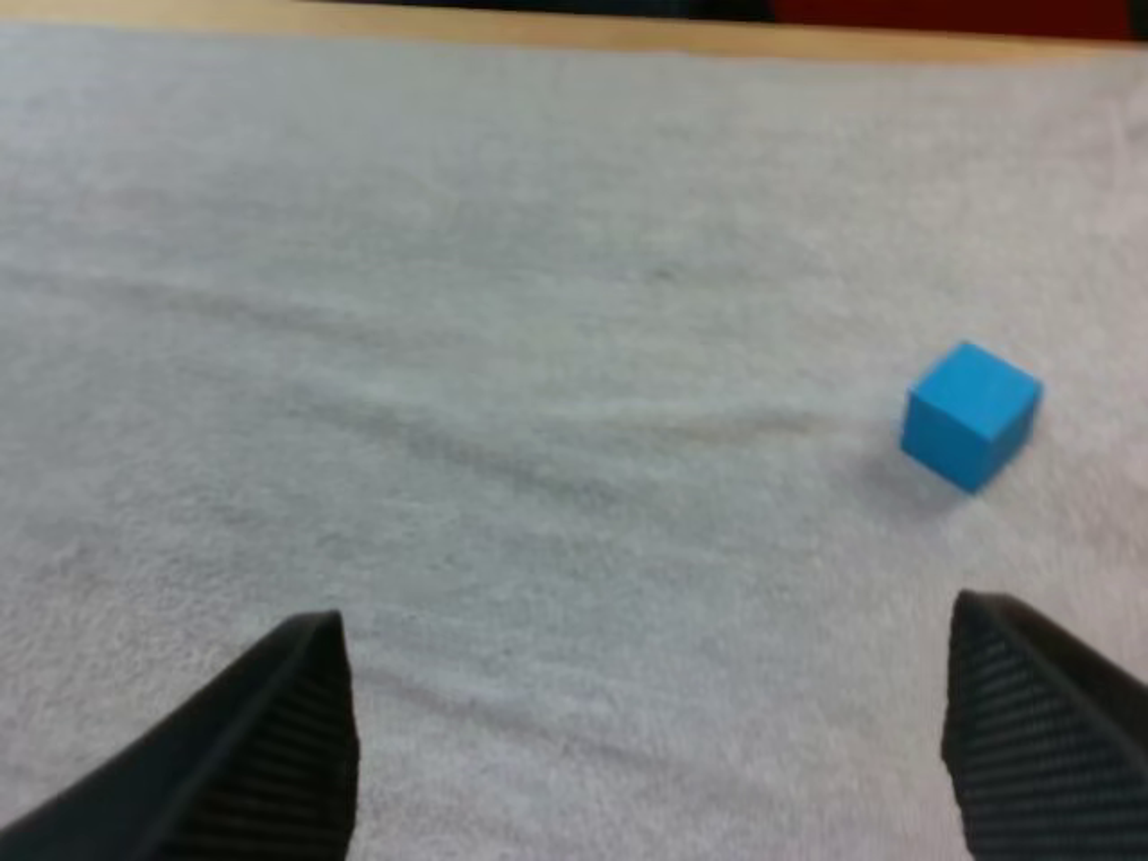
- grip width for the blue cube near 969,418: 2.1 inches
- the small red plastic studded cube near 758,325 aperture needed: no small red plastic studded cube in view
